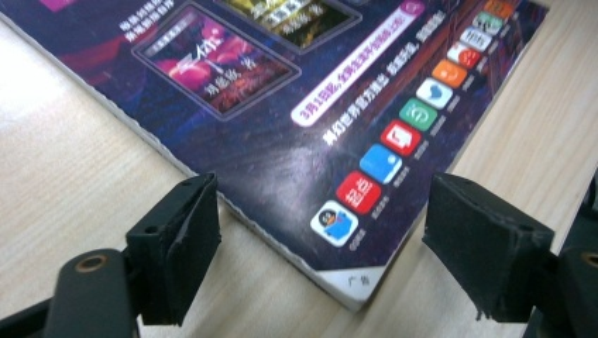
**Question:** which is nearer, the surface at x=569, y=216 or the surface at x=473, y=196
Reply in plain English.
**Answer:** Between the surface at x=569, y=216 and the surface at x=473, y=196, the one closer to the camera is the surface at x=473, y=196.

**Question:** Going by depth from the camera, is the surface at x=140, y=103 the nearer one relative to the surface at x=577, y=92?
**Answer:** Yes.

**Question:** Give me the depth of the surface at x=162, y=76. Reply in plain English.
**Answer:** From the viewpoint of this photo, the surface at x=162, y=76 is 0.125 meters away.

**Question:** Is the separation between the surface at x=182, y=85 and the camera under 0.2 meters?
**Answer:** Yes.

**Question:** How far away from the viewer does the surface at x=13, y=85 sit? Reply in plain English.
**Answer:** From the look of it, the surface at x=13, y=85 is 0.131 meters from the camera.

